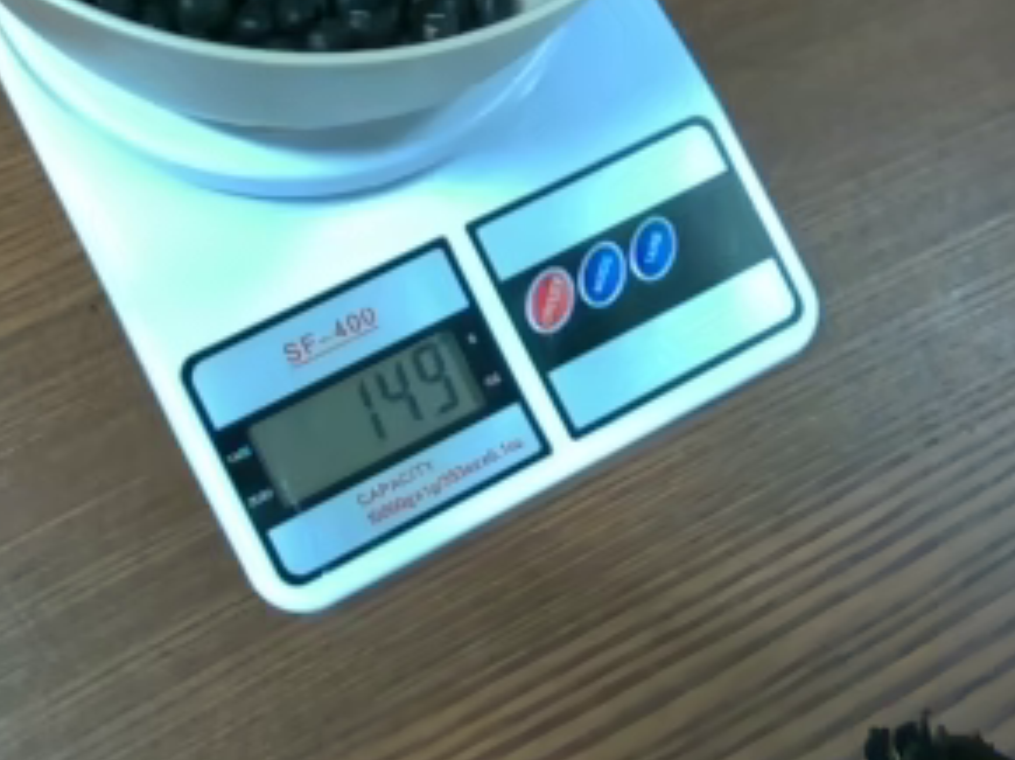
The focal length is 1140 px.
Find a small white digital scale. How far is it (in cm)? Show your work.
Pixel: (414, 341)
Opposite edges: (117, 309), (674, 30)
Apparent size = sqrt((674 - 117)**2 + (309 - 30)**2) = 623 px
Actual size ~ 15.0 cm
Depth = focal length * actual size / apparent size = 1140 * 15.0 / 623 = 27.4 cm
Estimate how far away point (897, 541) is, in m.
0.28
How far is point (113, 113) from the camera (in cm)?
24.4
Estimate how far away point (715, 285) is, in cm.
27.0
